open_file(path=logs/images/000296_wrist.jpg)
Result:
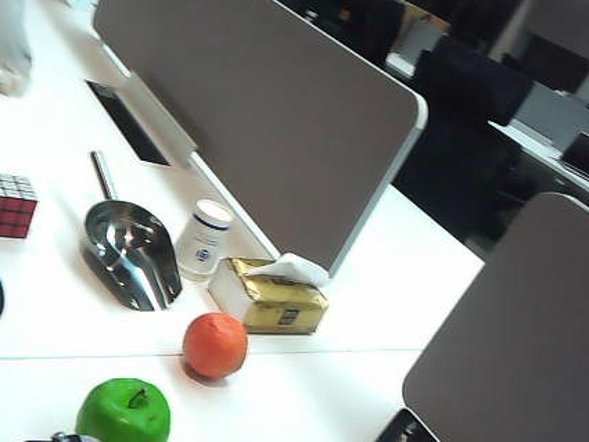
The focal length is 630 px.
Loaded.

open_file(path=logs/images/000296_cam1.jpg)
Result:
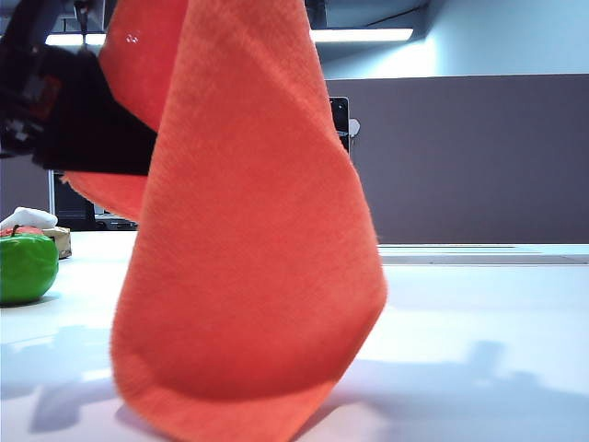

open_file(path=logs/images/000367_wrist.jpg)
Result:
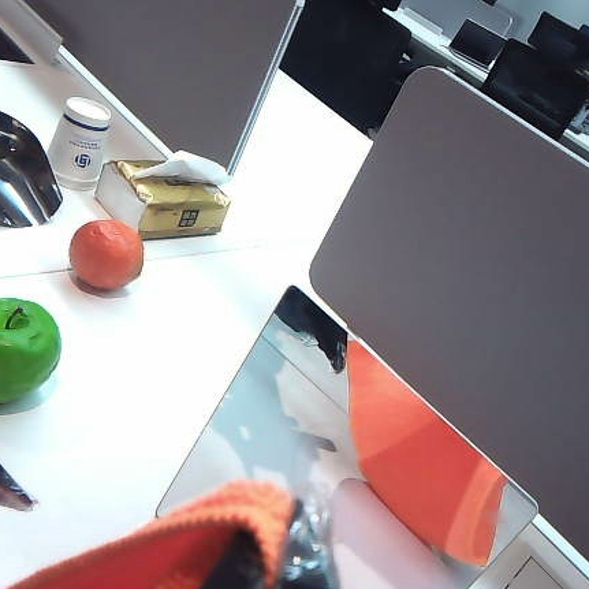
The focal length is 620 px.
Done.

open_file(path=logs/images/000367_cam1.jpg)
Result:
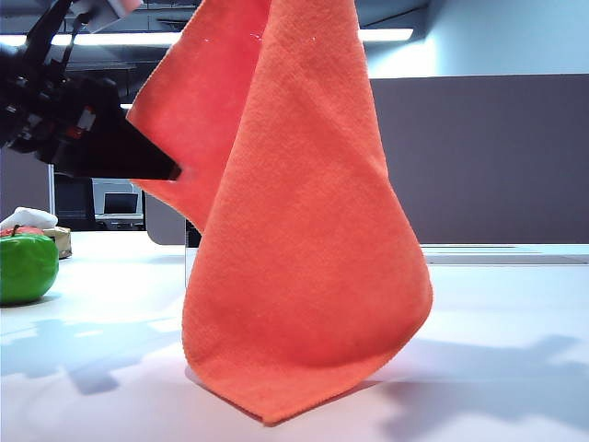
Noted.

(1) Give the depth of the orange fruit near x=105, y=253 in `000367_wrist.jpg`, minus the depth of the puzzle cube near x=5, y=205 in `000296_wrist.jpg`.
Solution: -126 mm
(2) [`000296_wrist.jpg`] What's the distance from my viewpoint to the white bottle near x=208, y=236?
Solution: 861 mm
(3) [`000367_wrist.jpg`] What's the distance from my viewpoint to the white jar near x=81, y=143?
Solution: 774 mm
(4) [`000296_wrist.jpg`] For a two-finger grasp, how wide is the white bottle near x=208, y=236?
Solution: 55 mm
